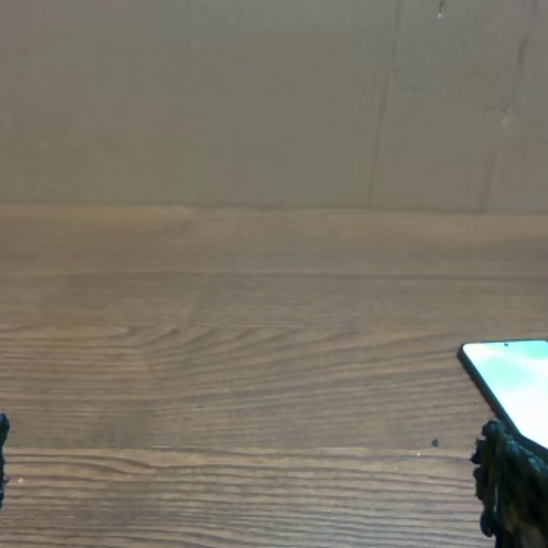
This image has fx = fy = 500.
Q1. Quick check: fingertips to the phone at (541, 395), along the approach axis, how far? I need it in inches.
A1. Ignoring sideways offset, the phone at (541, 395) is ahead of the fingertips along the gripper's pointing direction by 8 inches.

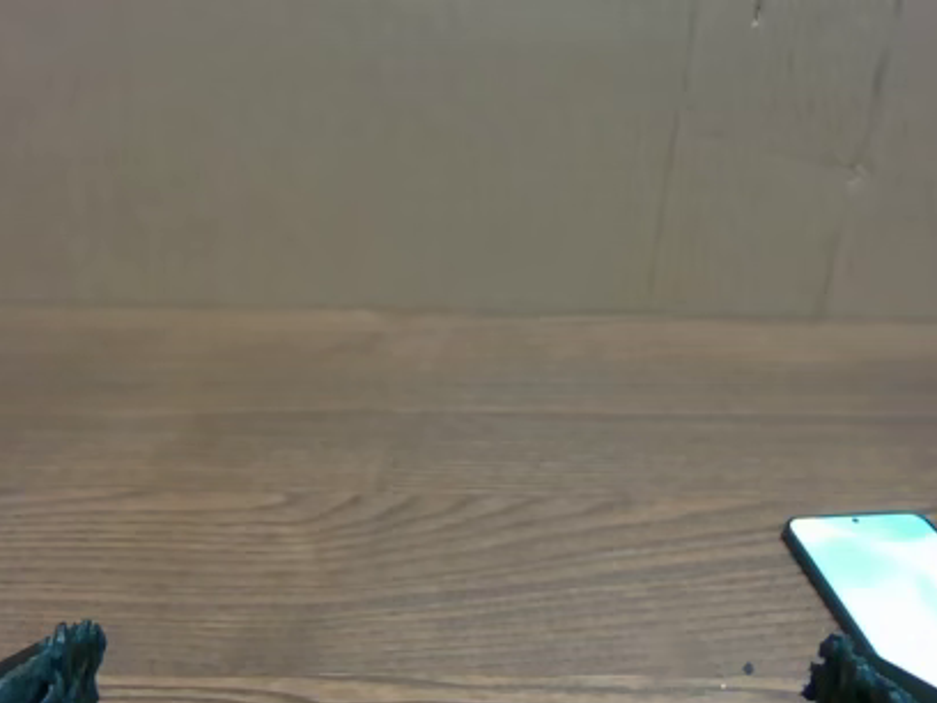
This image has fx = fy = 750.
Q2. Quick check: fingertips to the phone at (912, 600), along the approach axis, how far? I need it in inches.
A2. Ignoring sideways offset, the phone at (912, 600) is ahead of the fingertips along the gripper's pointing direction by 8 inches.

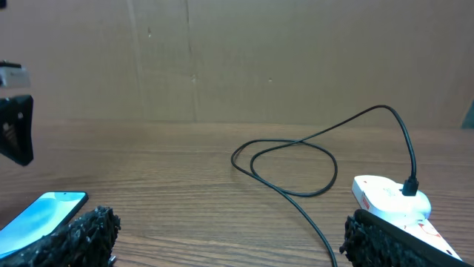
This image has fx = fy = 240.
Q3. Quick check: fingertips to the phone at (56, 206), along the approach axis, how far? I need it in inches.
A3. Ignoring sideways offset, the phone at (56, 206) is ahead of the fingertips along the gripper's pointing direction by 8 inches.

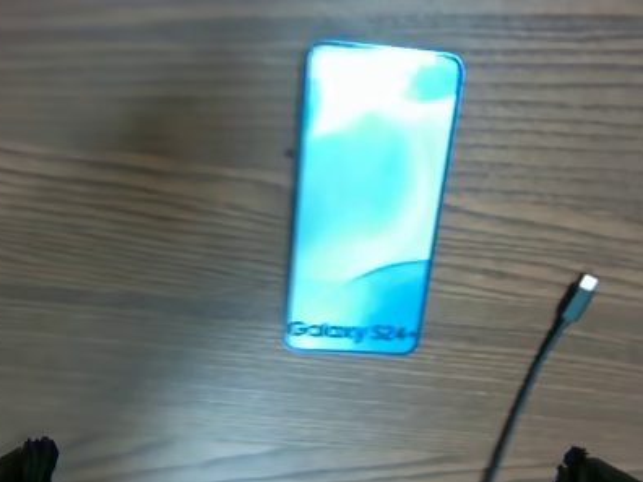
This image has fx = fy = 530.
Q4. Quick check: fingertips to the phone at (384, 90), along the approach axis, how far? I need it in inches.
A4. Ignoring sideways offset, the phone at (384, 90) is ahead of the fingertips along the gripper's pointing direction by 8 inches.

